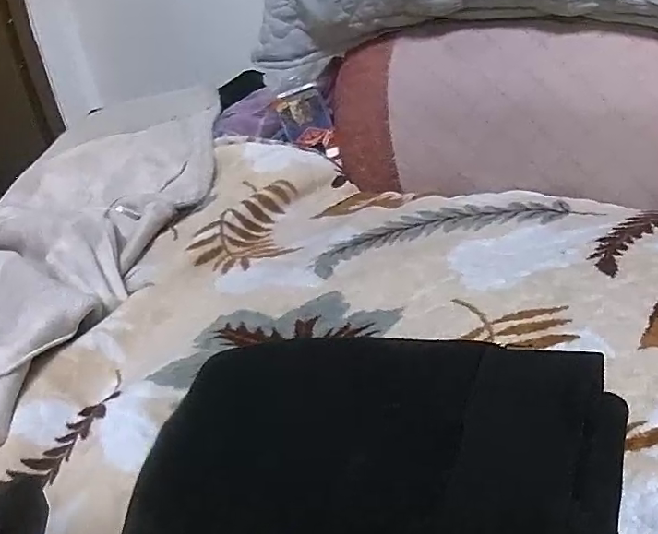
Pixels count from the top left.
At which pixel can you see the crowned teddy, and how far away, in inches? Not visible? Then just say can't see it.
can't see it
Let me check the distance from pixel <222, 238> to pixel <61, 115>.
36.6 inches
Let me check the distance from the folded black pants at <381, 482> to pixel <472, 374>. Not visible? Then just say can't see it.
2.5 inches
